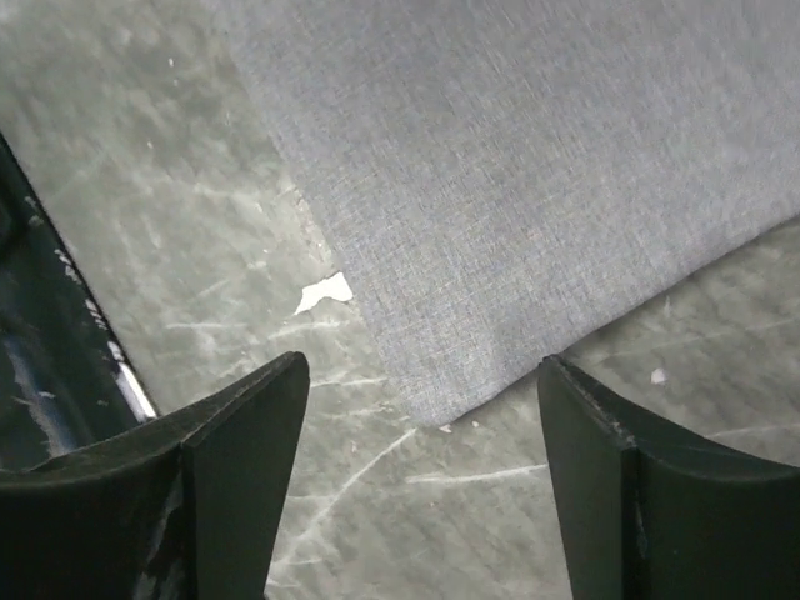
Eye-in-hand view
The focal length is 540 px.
Which is it in the photo: is the soft plain grey cloth napkin at (541, 149) to the left or to the right of the small white scrap at (333, 288)?
a) right
b) left
a
With respect to the small white scrap at (333, 288), does the soft plain grey cloth napkin at (541, 149) appear down or up in the frame?
a) up
b) down
a
